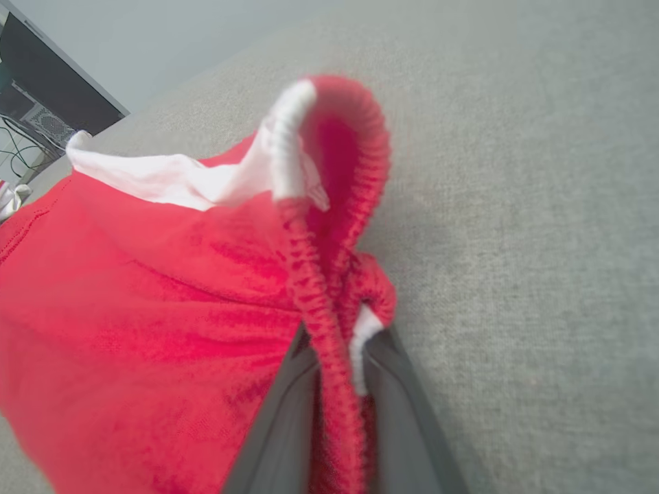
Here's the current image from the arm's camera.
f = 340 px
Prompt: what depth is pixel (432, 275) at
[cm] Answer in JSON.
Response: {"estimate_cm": 9.5}

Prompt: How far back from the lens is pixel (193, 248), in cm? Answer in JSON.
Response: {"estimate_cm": 13.3}

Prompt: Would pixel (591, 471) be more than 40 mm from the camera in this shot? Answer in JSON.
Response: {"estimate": true}

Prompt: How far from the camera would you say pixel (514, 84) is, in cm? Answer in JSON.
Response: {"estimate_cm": 11.9}

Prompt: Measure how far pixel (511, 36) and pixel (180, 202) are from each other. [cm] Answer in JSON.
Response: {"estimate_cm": 16.1}

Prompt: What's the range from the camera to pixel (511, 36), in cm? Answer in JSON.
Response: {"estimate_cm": 13.6}

